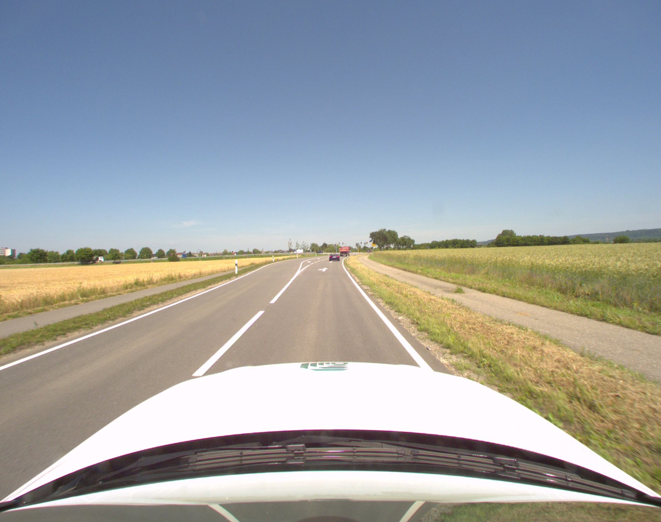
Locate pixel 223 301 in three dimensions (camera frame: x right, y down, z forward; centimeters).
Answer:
(-338, 124, 919)

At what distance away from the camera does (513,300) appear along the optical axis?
10.2 metres

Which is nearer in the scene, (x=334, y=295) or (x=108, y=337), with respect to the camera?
(x=108, y=337)

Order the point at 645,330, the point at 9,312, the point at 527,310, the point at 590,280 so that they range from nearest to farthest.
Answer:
1. the point at 645,330
2. the point at 527,310
3. the point at 590,280
4. the point at 9,312

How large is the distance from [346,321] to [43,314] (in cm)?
1239

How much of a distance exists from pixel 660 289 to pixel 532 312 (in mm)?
3487

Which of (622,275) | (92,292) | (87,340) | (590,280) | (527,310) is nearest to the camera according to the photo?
(87,340)

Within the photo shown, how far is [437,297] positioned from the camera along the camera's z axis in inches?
395

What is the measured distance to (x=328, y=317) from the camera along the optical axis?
6693 millimetres

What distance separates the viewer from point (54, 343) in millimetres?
5050

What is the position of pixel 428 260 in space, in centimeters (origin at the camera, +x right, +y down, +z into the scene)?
(848, -3, 2597)

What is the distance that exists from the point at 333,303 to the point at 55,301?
1406 centimetres

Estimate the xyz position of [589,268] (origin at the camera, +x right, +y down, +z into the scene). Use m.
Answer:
(8.73, 0.23, 10.30)

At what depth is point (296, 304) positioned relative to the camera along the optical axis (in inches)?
336

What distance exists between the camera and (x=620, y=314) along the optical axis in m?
7.41

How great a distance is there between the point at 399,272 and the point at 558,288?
11.2 metres

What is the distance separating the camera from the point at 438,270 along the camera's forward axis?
20187mm

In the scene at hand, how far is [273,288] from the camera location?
479 inches

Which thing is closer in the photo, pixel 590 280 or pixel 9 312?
pixel 590 280

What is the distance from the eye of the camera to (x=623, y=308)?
25.5ft

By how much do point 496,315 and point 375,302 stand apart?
3087 mm

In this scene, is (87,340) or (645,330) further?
(645,330)

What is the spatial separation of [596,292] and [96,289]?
22672 mm
